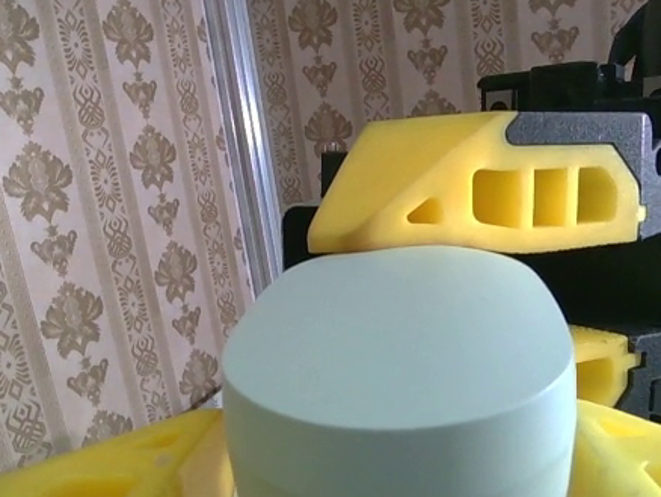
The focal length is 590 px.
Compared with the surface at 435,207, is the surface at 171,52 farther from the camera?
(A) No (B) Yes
B

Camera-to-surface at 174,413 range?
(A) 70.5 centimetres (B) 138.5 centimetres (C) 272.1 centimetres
A

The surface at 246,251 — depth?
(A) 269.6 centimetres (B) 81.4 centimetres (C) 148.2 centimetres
B

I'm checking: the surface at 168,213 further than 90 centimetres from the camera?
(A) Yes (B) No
B

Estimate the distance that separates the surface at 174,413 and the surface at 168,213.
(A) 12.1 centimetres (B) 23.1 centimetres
B

